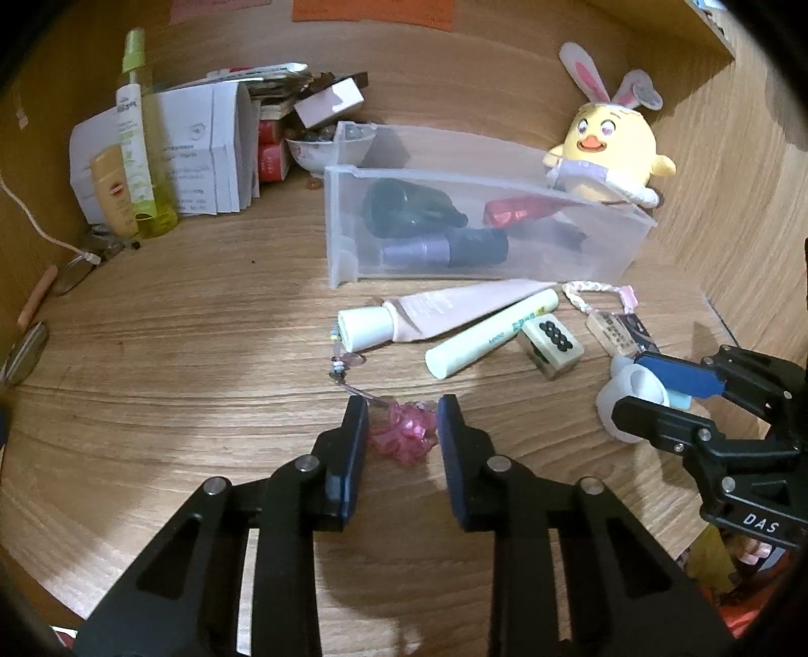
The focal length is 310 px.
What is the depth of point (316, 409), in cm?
13.3
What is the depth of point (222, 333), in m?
0.156
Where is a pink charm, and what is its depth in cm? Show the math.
Pixel: (410, 436)
Edge pixels: (388, 419), (431, 448)
Apparent span = √((431 - 388)² + (448 - 419)²) = 52 px
Physical span ≈ 2.2 cm
Depth = focal length × physical span / apparent span = 310 × 2.2 / 52 = 13.1 cm
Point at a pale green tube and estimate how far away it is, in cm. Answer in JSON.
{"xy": [469, 345], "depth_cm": 15.2}
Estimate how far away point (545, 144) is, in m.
0.401
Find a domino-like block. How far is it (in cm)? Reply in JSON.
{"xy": [545, 338], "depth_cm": 15.7}
